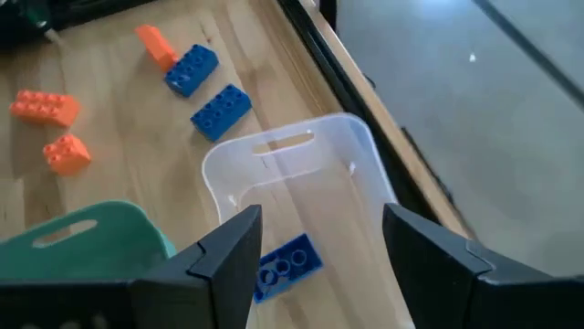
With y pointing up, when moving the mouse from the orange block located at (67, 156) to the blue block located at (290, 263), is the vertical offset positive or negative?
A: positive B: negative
B: negative
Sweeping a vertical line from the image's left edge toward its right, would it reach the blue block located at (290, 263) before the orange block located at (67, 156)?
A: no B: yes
A: no
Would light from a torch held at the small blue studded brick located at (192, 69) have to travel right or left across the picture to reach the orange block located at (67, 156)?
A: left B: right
A: left
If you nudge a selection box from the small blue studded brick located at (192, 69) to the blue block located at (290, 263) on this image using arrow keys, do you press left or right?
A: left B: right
B: right
